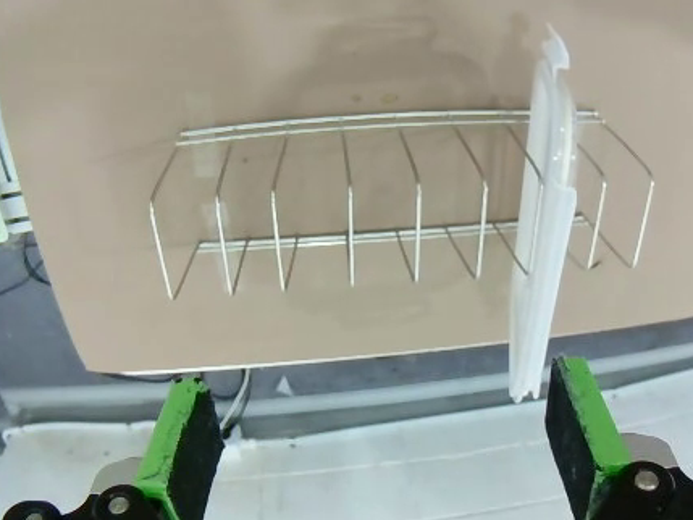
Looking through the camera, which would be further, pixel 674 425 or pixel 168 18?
pixel 674 425

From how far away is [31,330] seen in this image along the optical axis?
165.4 centimetres

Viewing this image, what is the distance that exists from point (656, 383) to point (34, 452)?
82.71 inches

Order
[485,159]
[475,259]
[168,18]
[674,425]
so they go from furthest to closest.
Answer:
[674,425] > [475,259] > [485,159] > [168,18]

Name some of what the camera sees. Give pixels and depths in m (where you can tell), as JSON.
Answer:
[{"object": "rack", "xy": [396, 202], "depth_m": 0.426}, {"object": "lid", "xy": [545, 218]}]

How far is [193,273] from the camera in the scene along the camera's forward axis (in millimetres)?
454

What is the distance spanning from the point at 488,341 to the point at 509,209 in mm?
125

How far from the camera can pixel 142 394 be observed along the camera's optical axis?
5.787ft

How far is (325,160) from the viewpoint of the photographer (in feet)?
1.345

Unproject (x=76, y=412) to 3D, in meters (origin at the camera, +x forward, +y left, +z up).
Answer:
(1.811, 0.924, -0.514)

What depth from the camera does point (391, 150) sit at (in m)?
0.407

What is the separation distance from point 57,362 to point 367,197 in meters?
1.650

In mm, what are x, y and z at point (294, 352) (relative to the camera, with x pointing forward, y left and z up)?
(492, 44, -78)

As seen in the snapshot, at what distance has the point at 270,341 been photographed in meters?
0.488

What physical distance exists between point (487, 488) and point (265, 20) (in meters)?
1.486

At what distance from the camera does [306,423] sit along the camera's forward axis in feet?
5.886

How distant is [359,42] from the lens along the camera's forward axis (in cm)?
36.8

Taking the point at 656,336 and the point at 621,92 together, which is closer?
the point at 621,92
